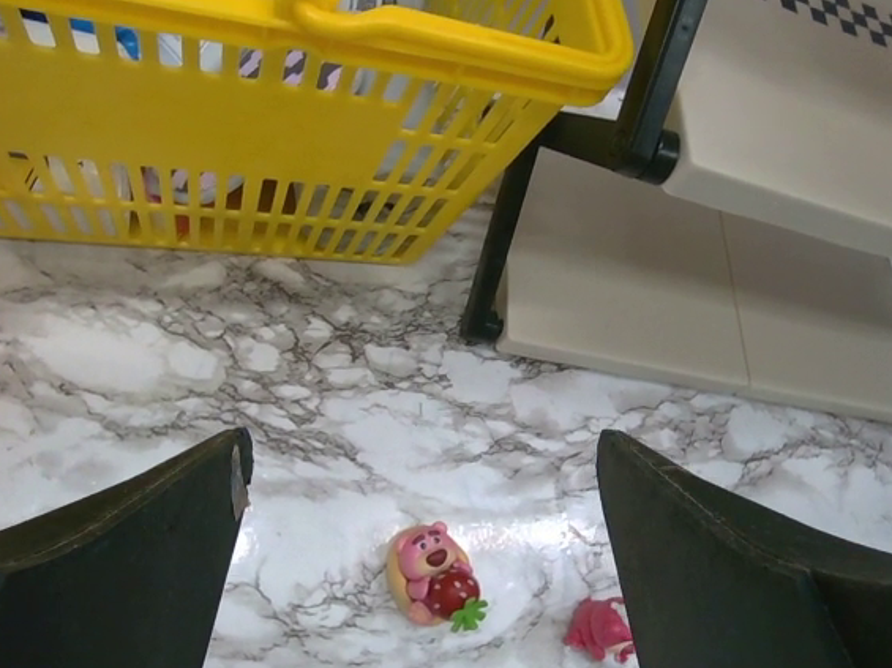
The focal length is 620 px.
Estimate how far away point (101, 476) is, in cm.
36.6
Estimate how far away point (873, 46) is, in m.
0.394
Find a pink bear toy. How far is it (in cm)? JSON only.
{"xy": [599, 630], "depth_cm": 39.2}
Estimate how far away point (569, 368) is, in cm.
50.5
